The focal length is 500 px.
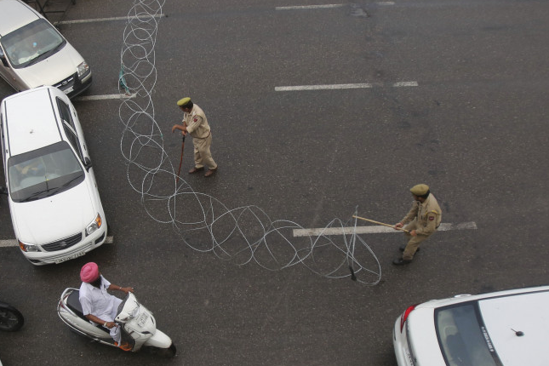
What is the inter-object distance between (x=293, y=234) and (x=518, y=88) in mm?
5944

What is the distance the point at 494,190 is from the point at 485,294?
3.05 meters

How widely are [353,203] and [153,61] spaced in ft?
19.6

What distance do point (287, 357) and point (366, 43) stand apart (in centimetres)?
789

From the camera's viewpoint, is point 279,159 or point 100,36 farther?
point 100,36

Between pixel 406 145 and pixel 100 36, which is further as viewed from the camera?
pixel 100 36

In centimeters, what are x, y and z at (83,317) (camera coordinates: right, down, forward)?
(-254, 178, 624)

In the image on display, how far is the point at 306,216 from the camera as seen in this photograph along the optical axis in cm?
839

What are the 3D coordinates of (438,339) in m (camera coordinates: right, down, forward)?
(1.83, 1.80, 5.94)

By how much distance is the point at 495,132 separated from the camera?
9.91 meters

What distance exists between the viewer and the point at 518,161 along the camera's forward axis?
30.9 ft

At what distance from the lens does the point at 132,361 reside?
21.4ft

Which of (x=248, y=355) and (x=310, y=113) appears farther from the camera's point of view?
(x=310, y=113)

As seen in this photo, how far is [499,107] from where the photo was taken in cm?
1041

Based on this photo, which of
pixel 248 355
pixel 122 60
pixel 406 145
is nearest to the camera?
pixel 248 355

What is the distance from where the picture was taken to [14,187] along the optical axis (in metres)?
7.41

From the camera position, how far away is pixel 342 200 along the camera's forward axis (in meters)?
8.65

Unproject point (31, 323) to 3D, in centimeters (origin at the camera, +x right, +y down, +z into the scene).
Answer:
(-361, 207, 686)

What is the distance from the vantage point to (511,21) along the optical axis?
498 inches

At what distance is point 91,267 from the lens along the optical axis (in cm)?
583

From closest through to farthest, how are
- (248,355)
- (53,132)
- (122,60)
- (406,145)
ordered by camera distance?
1. (248,355)
2. (53,132)
3. (406,145)
4. (122,60)

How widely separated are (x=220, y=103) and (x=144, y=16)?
14.5 feet

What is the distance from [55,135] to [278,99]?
4.65 meters
